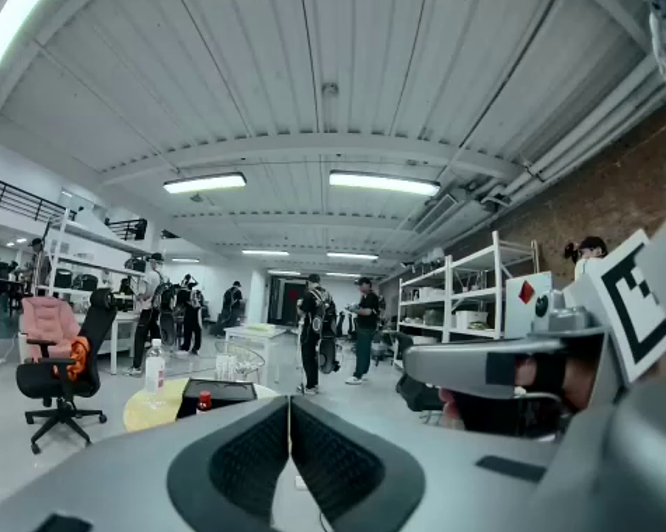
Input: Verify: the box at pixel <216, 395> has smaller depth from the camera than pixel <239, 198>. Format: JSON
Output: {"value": true}
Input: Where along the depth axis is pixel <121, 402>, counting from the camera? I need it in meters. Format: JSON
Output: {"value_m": 1.085}
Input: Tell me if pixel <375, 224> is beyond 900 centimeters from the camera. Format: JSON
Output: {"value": false}
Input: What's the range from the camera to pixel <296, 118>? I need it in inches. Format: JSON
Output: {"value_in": 73.8}
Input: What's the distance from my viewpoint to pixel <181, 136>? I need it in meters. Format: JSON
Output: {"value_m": 1.852}
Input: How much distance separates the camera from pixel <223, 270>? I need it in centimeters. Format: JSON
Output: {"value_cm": 458.3}
